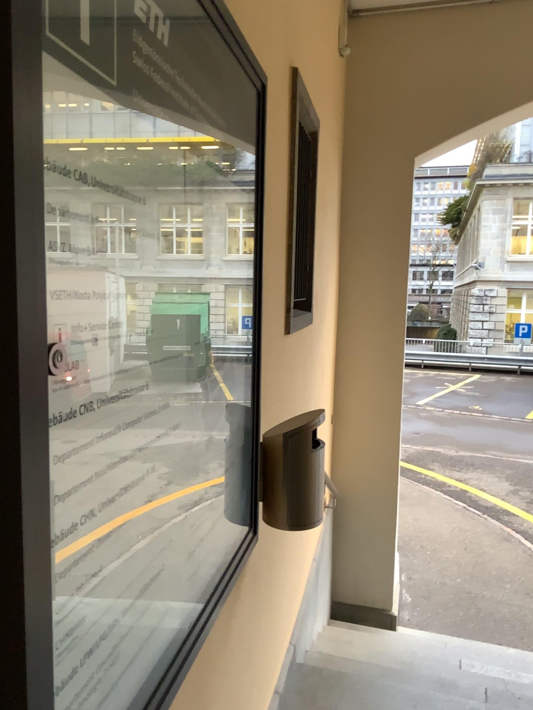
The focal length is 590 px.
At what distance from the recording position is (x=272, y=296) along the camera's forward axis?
1866mm

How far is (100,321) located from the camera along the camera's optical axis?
0.69 metres

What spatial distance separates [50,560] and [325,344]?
8.32 feet

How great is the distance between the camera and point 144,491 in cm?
83

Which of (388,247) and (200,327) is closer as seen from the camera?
(200,327)

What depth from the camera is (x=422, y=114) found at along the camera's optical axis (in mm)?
3793

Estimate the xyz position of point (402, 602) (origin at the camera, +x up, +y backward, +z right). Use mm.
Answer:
(-2012, -4633, 1082)

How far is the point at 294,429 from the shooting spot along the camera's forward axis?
1623 millimetres

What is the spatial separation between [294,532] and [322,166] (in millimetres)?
1599

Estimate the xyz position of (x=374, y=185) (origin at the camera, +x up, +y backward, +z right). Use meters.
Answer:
(1.08, -3.93, 0.73)

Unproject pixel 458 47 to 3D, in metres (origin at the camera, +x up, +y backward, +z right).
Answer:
(1.89, -3.69, 1.21)

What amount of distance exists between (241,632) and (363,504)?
2.64 metres

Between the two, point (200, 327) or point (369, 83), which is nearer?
point (200, 327)

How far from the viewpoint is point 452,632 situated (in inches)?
166

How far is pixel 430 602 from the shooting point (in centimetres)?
466

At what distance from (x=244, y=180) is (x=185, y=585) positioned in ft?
2.69

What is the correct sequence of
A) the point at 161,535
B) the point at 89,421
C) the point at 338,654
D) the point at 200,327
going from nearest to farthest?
the point at 89,421 < the point at 161,535 < the point at 200,327 < the point at 338,654

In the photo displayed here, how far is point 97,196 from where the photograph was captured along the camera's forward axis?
68 cm

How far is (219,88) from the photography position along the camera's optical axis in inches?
45.2

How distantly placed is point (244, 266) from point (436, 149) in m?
2.98

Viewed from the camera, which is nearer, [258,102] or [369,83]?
[258,102]

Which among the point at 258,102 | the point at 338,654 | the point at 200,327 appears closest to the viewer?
the point at 200,327

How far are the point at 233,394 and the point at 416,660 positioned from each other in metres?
2.23
